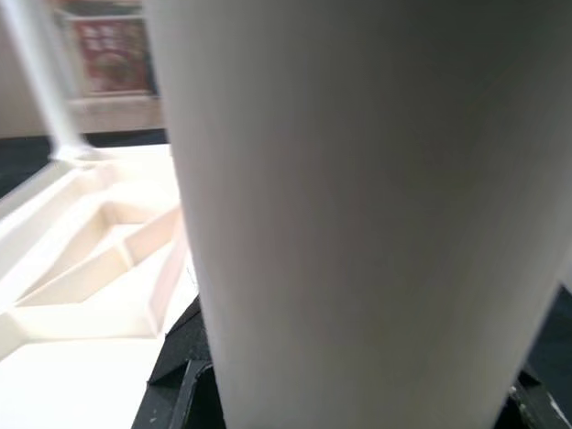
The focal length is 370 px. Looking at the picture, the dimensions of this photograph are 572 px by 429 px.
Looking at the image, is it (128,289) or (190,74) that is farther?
(128,289)

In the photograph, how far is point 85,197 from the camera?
1.249 ft

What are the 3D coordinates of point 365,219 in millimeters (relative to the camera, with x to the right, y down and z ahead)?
(9, 1, 44)

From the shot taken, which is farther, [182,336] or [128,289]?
[128,289]

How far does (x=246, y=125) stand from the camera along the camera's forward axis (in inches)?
1.64

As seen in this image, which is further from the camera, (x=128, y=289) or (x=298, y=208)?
(x=128, y=289)

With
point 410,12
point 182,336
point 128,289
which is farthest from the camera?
point 128,289

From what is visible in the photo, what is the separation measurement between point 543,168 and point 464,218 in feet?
0.033

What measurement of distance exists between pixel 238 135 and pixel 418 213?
0.023 m

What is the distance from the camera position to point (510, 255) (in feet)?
0.153

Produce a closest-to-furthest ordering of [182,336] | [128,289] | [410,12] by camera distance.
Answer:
[410,12] < [182,336] < [128,289]

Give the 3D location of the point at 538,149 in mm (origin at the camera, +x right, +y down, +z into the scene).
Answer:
(28, -7, 40)

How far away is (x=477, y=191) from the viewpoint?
0.042 m

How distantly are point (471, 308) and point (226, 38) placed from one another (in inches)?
1.80

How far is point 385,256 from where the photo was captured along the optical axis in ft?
0.153

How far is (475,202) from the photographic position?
0.043m

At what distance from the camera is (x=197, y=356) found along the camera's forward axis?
0.066m

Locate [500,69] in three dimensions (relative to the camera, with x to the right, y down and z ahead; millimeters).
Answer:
(21, -14, 36)

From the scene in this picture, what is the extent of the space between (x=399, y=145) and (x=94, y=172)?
426 mm

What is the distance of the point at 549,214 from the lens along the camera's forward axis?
0.045m

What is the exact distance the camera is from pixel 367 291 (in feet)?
0.162

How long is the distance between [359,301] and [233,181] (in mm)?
23
